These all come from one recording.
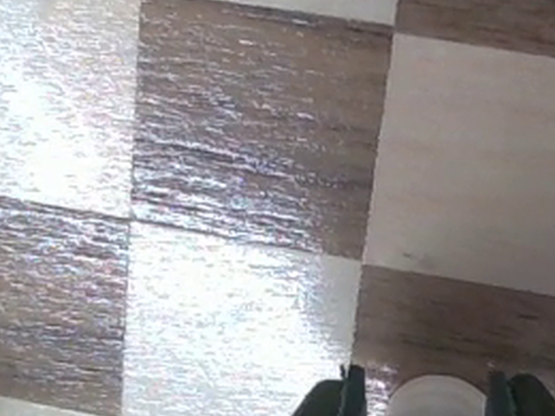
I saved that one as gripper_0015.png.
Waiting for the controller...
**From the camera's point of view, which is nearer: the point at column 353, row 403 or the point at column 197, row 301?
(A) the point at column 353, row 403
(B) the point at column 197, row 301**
A

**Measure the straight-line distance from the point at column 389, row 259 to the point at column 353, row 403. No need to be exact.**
1 in

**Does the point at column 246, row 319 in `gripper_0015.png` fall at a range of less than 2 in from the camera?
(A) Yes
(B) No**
B

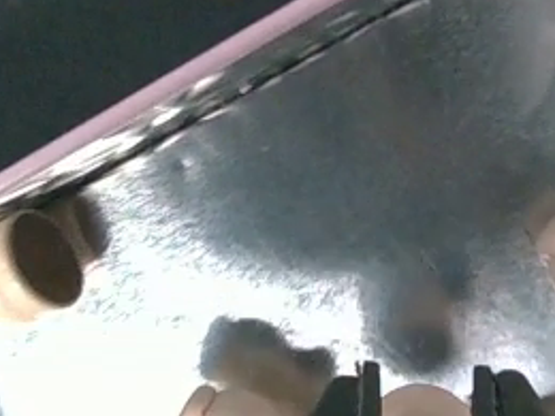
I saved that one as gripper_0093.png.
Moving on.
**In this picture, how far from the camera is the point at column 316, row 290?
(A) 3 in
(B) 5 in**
B

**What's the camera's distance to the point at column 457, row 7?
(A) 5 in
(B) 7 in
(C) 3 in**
A

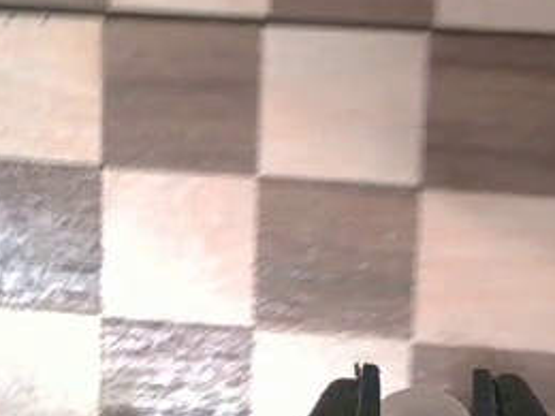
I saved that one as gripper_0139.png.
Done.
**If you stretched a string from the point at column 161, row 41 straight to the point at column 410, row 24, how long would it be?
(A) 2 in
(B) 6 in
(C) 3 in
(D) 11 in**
A

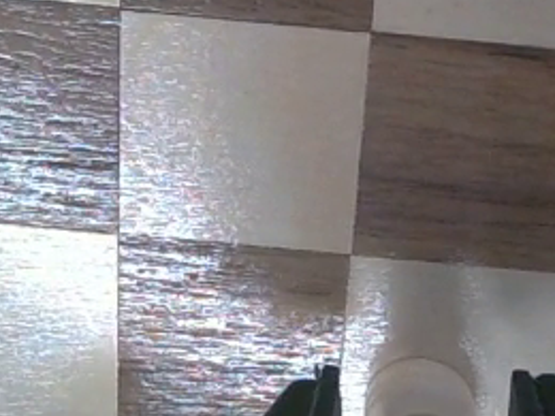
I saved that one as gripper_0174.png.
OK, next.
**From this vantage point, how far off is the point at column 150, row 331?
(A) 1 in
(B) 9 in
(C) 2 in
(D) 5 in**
D

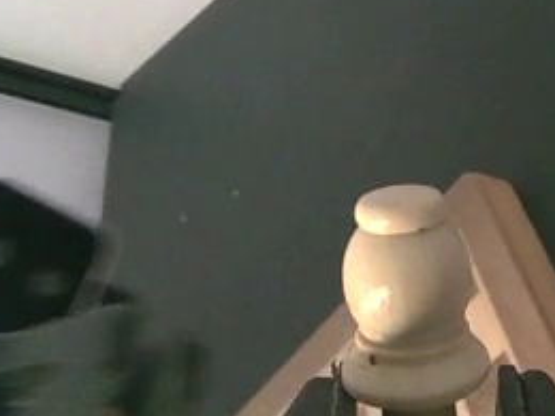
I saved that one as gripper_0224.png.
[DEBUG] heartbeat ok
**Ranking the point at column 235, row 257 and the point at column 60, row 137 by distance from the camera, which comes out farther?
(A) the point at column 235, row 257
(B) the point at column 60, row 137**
B

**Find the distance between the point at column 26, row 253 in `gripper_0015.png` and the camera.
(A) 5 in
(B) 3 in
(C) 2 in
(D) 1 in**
A

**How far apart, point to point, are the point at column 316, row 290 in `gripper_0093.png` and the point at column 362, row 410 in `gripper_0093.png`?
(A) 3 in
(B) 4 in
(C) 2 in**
C

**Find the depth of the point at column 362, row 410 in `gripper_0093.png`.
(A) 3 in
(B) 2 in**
A

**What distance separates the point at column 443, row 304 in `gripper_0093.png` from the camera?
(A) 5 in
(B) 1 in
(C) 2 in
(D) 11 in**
A

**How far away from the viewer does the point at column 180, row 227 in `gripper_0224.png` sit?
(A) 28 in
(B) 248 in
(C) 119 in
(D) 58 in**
A

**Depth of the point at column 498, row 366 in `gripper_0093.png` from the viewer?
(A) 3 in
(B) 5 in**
B

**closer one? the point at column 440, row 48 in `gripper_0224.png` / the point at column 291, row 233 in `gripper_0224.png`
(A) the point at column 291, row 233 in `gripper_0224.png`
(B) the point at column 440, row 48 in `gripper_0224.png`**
B

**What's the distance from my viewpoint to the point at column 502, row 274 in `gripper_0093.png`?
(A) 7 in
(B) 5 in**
B

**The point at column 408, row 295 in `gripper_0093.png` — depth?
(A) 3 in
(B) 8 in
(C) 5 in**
C

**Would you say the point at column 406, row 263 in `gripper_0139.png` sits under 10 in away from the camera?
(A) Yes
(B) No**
A

